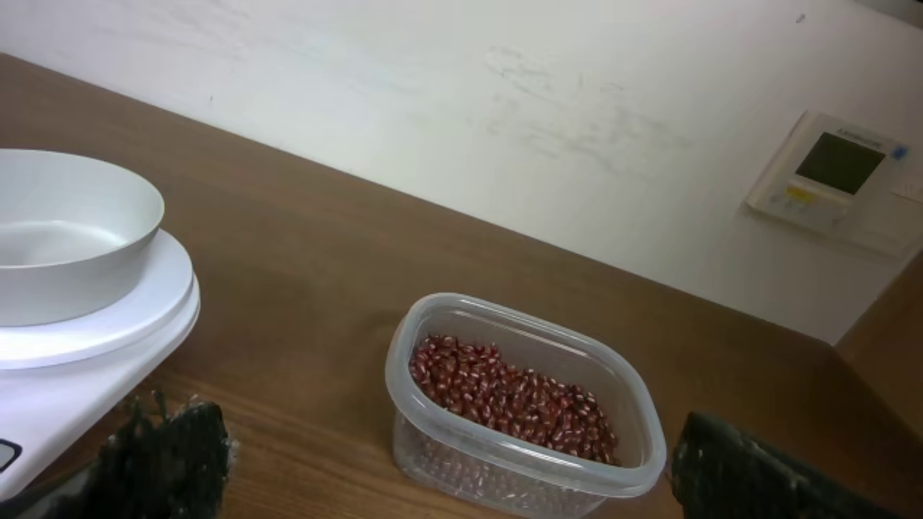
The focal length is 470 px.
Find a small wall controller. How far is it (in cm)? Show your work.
Position in the image: (837, 162)
Edge pixels: (827, 235), (866, 130)
Size in the image = sqrt((866 - 827)**2 + (235 - 130)**2) = 112 px
True size ~ 12.9 cm
Distance from the camera = focal length * true size / size in the image = 470 * 12.9 / 112 = 54.1 cm
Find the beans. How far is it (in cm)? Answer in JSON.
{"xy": [508, 400], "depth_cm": 28.8}
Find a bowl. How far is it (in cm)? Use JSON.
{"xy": [65, 232], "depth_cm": 29.0}
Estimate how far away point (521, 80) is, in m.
0.549
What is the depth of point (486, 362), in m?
0.298
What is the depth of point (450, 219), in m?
0.601
